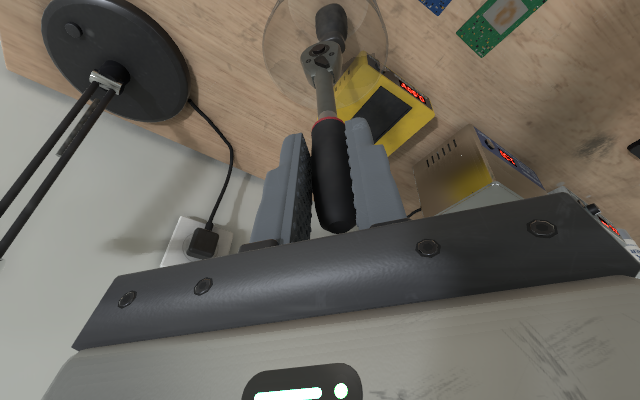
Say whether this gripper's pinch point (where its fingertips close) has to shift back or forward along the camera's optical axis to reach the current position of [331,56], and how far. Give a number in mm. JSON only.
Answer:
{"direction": "forward", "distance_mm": 56}

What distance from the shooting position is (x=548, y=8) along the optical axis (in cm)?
32.3

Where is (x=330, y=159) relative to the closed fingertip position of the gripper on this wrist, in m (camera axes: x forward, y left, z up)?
(-0.013, -0.001, -0.010)

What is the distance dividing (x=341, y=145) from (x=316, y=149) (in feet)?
0.041

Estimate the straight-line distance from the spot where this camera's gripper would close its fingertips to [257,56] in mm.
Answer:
289

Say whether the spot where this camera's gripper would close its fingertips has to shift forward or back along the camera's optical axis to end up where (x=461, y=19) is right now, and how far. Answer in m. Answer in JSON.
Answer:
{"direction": "forward", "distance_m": 0.185}

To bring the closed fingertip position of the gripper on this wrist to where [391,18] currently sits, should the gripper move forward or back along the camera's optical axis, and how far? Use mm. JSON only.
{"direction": "forward", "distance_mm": 187}

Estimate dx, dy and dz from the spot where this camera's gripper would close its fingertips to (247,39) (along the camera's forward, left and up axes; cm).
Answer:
(21.2, 9.4, 16.9)

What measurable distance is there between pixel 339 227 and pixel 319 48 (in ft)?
0.492

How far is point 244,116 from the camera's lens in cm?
45.1

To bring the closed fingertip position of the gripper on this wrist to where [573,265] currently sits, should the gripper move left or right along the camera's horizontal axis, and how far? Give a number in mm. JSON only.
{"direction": "right", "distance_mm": 38}

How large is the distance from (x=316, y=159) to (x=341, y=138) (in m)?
0.018

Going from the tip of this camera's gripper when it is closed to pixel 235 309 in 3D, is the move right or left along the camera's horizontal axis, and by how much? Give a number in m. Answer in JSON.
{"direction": "left", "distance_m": 0.022}

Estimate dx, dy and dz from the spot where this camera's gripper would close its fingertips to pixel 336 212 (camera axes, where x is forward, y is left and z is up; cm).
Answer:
(-2.8, -0.3, -3.4)

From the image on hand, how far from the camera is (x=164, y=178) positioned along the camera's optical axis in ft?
1.535

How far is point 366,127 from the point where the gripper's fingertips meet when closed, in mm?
25

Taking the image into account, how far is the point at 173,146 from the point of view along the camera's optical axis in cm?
50.7

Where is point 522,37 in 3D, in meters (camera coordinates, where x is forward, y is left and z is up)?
(0.347, -0.240, 0.192)

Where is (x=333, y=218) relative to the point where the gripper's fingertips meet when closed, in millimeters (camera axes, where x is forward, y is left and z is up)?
(-28, -1, -37)

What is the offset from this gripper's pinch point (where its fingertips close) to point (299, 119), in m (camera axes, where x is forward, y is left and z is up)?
(0.301, 0.036, 0.095)
